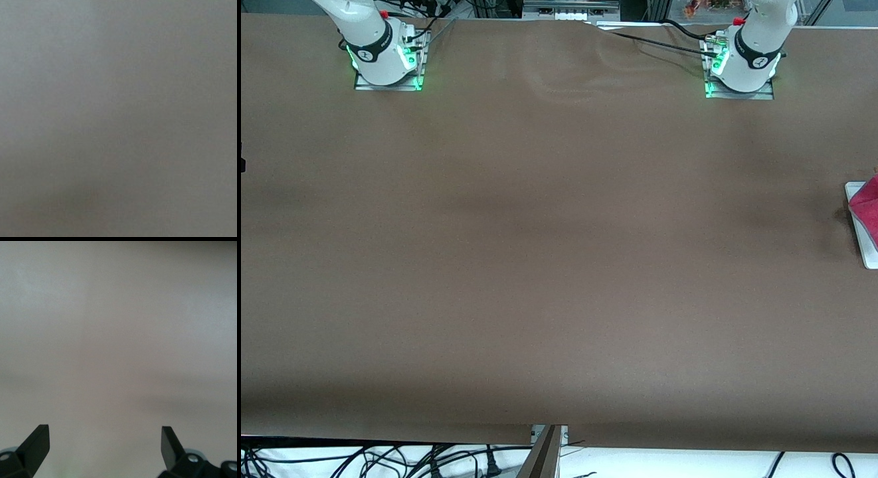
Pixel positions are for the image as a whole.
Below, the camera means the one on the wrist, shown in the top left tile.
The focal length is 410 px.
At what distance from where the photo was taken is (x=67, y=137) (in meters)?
0.568

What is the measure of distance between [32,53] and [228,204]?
368mm

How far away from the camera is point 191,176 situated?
623 millimetres

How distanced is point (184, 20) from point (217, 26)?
4.9 centimetres

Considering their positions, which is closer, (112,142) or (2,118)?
(2,118)

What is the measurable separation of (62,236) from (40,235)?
0.107ft

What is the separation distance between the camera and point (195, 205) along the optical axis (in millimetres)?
629

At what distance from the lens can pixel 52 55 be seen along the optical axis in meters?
0.552

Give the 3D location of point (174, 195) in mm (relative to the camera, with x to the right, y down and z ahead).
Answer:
(83, 116, 619)

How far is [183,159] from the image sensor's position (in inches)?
24.27

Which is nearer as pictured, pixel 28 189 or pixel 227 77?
pixel 28 189

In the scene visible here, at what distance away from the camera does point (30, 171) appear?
55.8 cm

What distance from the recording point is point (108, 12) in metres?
0.567

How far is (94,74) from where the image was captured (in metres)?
0.570

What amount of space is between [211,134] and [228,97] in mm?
56

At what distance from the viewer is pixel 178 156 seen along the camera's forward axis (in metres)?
0.614

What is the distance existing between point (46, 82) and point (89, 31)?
8.8 cm

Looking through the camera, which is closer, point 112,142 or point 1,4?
point 1,4

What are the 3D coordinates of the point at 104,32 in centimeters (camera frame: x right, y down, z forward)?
(-2.1, -11.3, 56.8)

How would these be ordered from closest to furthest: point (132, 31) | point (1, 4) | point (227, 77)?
point (1, 4) < point (132, 31) < point (227, 77)

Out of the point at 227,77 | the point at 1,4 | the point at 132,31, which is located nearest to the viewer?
the point at 1,4

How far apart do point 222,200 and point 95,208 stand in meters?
0.195

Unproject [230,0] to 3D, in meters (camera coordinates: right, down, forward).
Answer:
(0.147, -0.157, 0.611)
